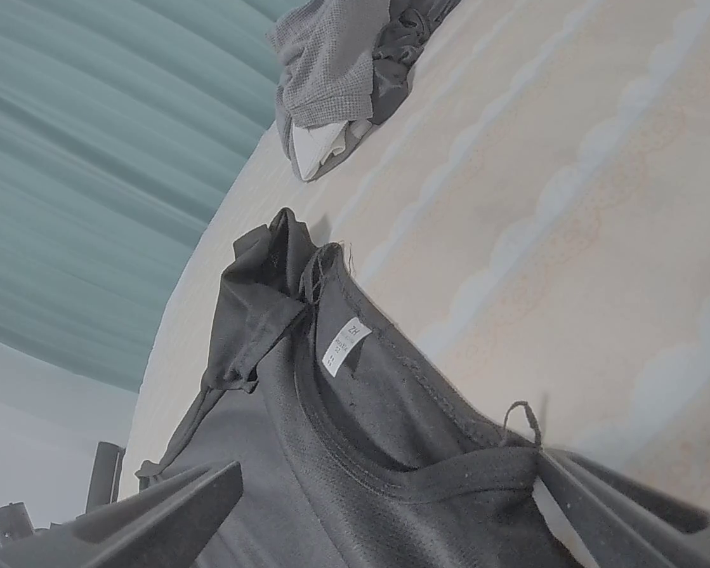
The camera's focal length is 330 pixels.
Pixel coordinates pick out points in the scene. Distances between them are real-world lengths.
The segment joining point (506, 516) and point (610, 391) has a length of 4.8 cm.
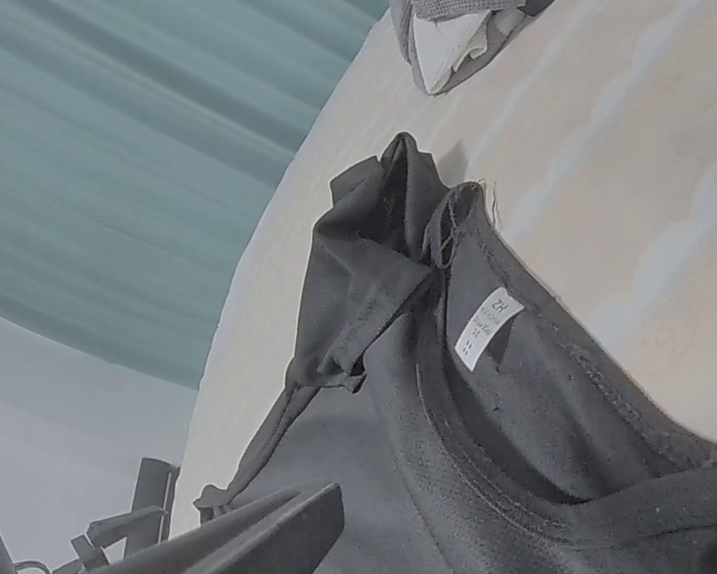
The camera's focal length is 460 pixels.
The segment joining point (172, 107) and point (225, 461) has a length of 144.1 cm.
